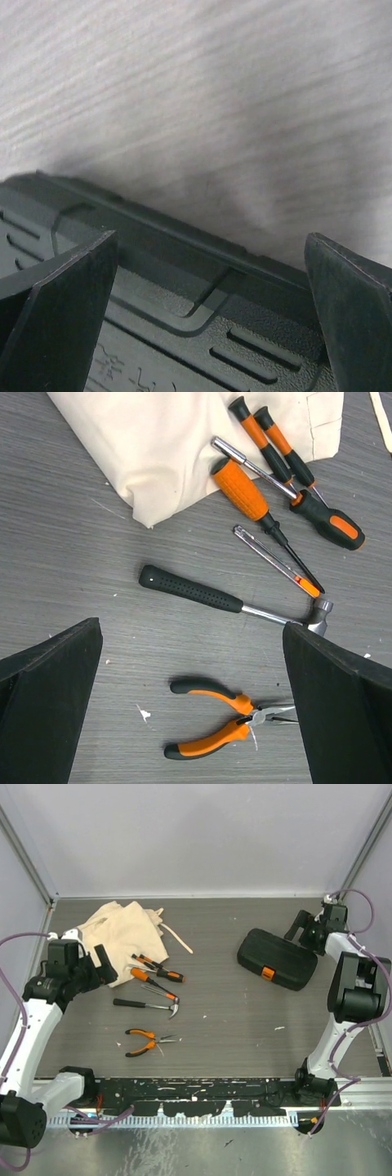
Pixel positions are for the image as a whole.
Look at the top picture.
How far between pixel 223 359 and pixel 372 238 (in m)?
0.098

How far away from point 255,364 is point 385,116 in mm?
131

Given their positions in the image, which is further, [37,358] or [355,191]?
[355,191]

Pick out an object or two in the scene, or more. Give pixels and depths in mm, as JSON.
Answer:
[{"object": "closed black case", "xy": [186, 327], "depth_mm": 144}]

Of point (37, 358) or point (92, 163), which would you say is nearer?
point (37, 358)

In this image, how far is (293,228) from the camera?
18.0cm

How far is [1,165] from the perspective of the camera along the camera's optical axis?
0.909 ft

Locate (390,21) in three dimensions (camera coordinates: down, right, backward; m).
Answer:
(-0.083, 0.092, -0.146)

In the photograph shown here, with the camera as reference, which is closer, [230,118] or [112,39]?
[230,118]

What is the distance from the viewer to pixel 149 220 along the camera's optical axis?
0.171 meters

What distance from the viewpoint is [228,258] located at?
0.148 metres

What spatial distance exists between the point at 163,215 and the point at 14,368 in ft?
0.438

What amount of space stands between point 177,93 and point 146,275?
0.366ft

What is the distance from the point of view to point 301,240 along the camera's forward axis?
17.9 centimetres

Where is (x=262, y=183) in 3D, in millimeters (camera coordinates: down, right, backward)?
(-7, 39, -184)

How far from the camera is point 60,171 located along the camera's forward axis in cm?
25.0

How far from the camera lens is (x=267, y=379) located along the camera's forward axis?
0.130m

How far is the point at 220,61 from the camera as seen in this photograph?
18.5cm
